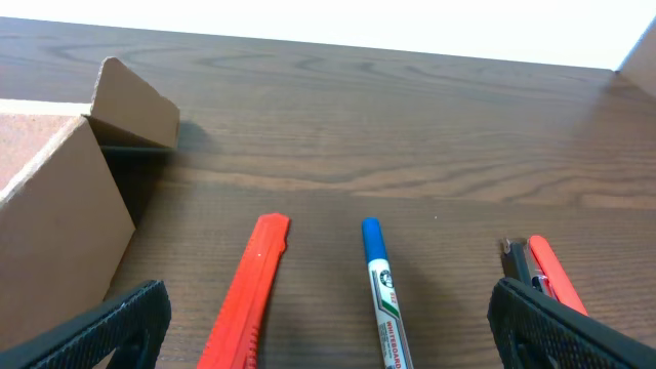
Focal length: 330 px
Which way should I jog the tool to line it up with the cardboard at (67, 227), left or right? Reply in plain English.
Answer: Going by the photo, left.
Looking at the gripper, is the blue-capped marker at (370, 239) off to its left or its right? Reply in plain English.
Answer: Right, judging by the image.
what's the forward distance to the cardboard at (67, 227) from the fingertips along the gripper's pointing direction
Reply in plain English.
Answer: 7.2 cm forward.
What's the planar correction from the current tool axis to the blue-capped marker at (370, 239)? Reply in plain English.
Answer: It's 3.3 cm right and 6.9 cm down in the gripper's frame.
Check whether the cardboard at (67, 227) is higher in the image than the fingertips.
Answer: Yes.
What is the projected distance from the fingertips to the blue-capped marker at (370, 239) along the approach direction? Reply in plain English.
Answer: Close to 13.5 cm.
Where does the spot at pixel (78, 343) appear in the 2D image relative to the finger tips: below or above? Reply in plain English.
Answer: The spot at pixel (78, 343) appears below the finger tips in the 2D image.
